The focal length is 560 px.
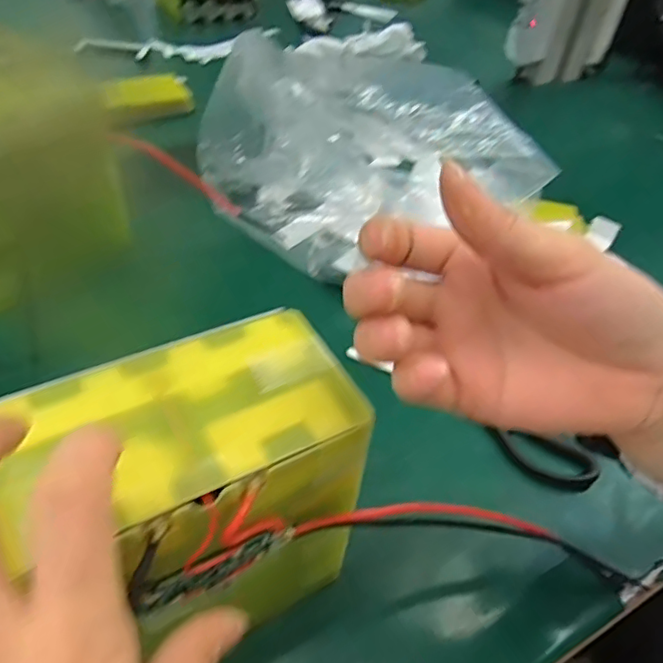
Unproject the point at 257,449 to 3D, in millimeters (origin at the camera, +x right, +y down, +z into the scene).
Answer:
(-27, 43, 205)

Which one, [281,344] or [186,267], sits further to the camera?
[186,267]

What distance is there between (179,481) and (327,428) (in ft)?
0.186

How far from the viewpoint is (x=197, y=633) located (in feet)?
0.585

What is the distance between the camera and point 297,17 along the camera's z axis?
93.4 centimetres

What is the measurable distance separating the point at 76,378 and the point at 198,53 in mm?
710

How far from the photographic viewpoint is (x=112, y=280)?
47.5 cm

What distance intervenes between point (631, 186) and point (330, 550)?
0.803 m

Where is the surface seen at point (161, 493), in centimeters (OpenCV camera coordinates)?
(-5.7, 5.4, 18.9)

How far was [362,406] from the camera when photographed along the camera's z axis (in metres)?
0.222

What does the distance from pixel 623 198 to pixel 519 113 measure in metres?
0.233

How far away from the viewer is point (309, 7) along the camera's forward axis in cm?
93.6

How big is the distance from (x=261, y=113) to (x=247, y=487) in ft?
1.340

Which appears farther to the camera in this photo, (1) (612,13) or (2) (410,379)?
(1) (612,13)

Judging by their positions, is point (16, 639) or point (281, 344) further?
point (281, 344)

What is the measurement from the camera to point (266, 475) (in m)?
0.204

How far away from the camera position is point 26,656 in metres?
0.127

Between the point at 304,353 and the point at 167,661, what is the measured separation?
11.7cm

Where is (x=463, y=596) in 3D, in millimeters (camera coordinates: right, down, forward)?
(75, 150, 322)

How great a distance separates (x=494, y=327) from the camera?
0.204 metres

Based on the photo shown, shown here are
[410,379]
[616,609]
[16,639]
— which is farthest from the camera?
[616,609]

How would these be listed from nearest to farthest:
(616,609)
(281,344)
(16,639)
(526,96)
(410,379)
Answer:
(16,639)
(410,379)
(281,344)
(616,609)
(526,96)

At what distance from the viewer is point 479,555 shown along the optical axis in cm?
32.6
